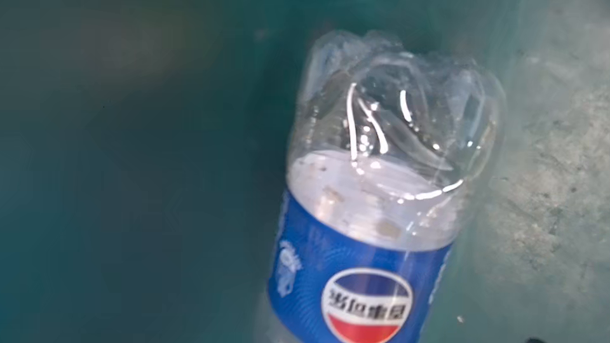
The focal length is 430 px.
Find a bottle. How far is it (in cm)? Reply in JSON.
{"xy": [395, 130], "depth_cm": 11.1}
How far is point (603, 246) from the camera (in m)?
0.15
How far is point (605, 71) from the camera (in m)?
0.14
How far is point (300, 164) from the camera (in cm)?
12.2
